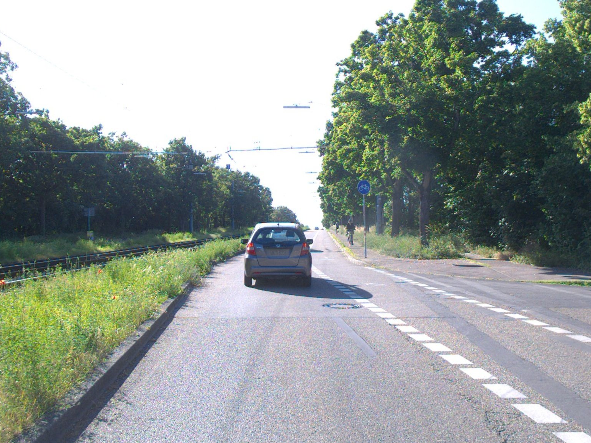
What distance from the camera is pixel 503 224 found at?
2713 centimetres

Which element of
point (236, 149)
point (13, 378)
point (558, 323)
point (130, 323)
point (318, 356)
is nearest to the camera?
point (13, 378)

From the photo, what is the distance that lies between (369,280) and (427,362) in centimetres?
964

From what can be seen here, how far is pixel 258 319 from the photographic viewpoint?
385 inches

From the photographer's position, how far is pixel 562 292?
14.4 meters

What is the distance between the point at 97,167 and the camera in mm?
57814

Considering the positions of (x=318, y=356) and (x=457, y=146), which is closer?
(x=318, y=356)

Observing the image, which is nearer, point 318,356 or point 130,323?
point 318,356

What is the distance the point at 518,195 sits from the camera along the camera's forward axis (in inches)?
1002

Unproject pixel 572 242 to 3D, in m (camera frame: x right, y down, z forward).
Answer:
(9.86, 0.70, 21.83)

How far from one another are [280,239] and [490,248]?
49.0ft

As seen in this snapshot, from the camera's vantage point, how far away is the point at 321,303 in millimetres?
11577

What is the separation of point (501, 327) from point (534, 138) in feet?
66.5

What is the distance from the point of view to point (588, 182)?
66.8ft

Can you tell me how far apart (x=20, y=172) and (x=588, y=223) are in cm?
4727

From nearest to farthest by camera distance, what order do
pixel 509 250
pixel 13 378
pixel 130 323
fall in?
pixel 13 378 → pixel 130 323 → pixel 509 250

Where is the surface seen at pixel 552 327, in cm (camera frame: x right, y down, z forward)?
(379, 149, 904)

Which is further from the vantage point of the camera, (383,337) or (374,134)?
(374,134)

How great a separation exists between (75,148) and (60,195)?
17297mm

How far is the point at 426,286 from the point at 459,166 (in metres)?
21.7

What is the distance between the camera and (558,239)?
72.9 feet

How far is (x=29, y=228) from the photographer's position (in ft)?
198

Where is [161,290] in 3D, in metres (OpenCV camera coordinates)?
(-2.40, 1.18, 11.11)
